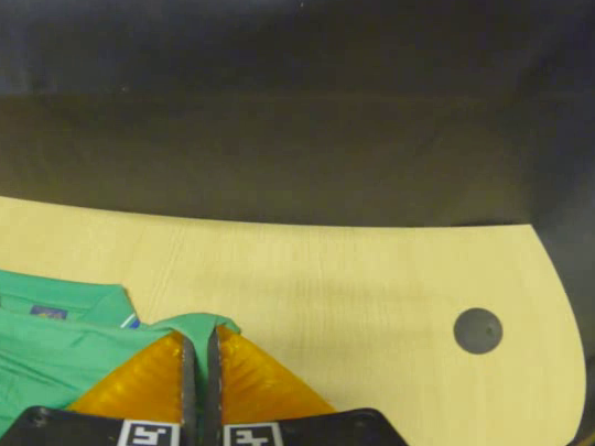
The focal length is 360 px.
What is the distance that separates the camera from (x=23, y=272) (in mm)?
272

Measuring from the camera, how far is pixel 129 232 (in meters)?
0.33

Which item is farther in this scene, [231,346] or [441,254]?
[441,254]

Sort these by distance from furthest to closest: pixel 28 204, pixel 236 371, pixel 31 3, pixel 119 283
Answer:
pixel 28 204, pixel 119 283, pixel 31 3, pixel 236 371

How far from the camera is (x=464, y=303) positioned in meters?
0.32

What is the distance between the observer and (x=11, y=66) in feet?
0.58

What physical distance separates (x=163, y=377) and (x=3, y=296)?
0.27 m

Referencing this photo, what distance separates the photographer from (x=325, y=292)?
0.32 m

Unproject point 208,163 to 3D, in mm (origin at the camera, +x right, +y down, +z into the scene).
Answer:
(-74, -57, 283)

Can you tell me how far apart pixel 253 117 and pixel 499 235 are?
1.126ft

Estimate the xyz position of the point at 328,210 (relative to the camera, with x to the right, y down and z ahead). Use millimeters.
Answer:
(31, -13, 347)

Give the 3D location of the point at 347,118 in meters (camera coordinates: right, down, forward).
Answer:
(0.040, -0.084, 0.245)

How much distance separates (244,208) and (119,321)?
169 mm

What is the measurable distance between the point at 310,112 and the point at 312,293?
177 millimetres

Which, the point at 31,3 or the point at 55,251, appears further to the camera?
the point at 55,251

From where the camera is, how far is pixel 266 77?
0.696 feet

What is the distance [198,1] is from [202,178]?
17.7 cm

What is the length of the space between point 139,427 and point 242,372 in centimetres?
4.8

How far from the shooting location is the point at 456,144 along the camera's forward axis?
268 mm

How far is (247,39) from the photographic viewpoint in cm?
18.7

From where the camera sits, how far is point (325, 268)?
337 mm

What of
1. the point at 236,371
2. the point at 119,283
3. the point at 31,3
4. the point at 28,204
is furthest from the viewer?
the point at 28,204

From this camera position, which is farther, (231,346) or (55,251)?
(55,251)
